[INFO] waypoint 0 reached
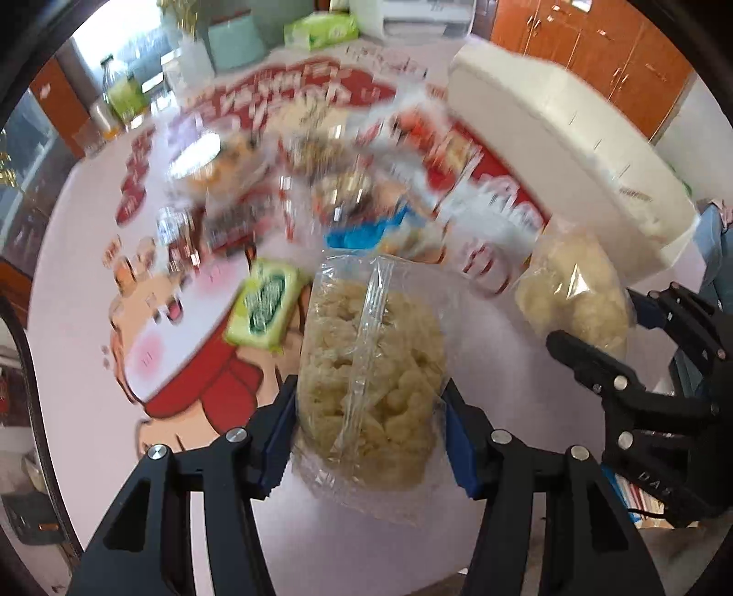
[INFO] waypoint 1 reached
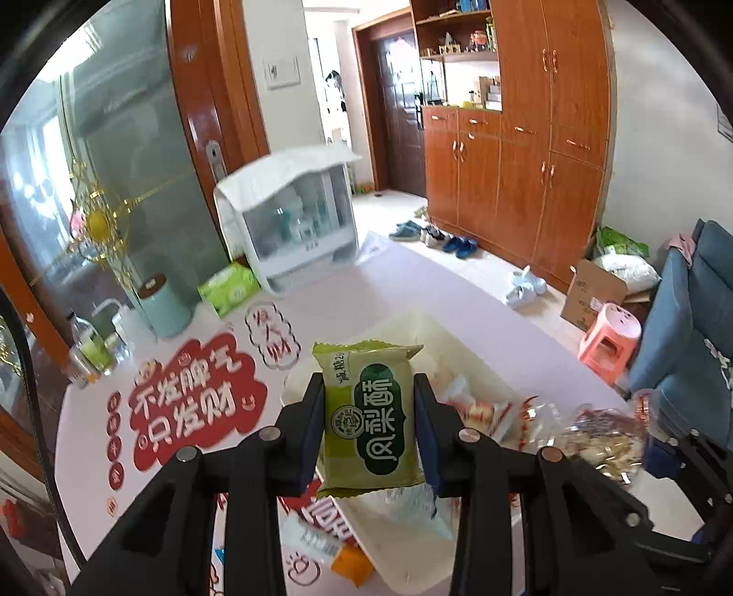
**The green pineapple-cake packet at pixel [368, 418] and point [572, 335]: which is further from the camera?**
point [572, 335]

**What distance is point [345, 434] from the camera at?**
approx. 10.3 cm

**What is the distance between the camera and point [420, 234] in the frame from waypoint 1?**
approx. 220.4 cm

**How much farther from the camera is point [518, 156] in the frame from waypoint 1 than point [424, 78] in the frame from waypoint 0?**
102.7 cm

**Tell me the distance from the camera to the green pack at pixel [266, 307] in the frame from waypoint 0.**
approx. 17.8 cm

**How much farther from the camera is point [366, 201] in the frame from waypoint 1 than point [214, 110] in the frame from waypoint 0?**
272.3 cm

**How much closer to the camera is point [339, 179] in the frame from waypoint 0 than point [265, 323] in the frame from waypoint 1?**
38.0 cm

